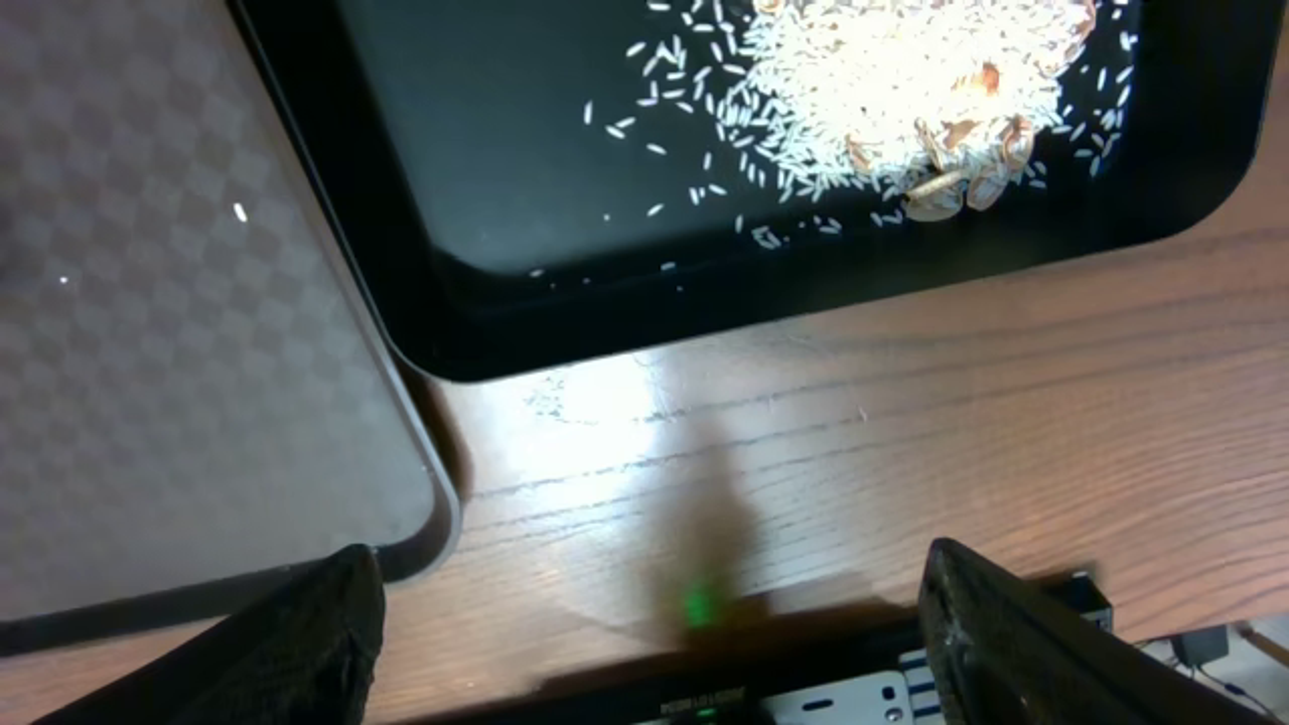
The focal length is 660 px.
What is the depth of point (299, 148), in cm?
19.3
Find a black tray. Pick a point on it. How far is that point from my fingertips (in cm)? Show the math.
Where the fingertips would meet: at (637, 599), depth ≈ 9.5 cm
Black tray: at (607, 303), depth ≈ 24.5 cm
Ahead = object depth − fingertip depth = 24.5 − 9.5 = 15.0 cm
Right of the fingertips ≈ -1.1 cm
Down from the fingertips ≈ -5.6 cm
Total distance = √(ahead² + right² + down²) = √(15.0² + (-1.1)² + (-5.6)²) = 16.0 cm
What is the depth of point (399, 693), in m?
0.363
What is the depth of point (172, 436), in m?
0.279
